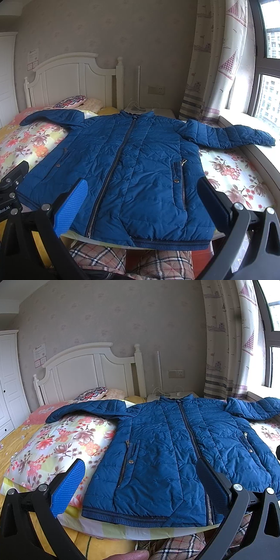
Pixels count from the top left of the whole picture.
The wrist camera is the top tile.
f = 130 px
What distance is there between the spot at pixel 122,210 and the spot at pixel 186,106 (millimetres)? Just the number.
1065
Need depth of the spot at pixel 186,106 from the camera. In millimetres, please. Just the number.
1099
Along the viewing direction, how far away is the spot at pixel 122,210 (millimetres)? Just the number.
236
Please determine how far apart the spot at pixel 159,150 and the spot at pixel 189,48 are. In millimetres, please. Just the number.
1246
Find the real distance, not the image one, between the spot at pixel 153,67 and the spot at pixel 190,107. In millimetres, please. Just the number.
575
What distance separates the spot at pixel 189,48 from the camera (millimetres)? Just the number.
1059
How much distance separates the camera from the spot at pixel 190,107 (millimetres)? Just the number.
1078
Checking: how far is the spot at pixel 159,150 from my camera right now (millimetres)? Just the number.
428
